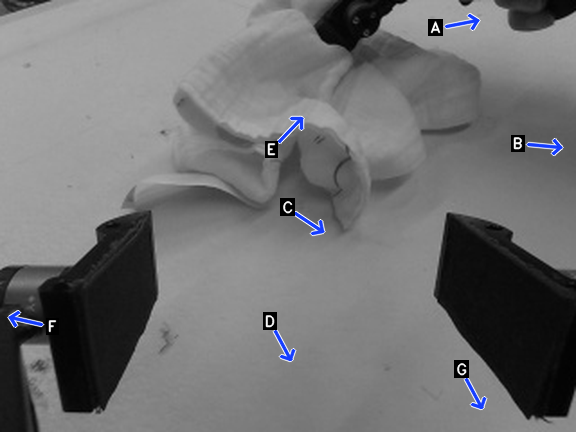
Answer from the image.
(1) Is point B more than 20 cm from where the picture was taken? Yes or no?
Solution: yes
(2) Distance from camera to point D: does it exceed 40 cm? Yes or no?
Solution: no
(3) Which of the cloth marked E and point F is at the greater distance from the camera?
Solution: The cloth marked E, I'd say.
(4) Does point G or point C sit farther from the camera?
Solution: It's point C.
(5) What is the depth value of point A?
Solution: The depth is 36.0 cm.
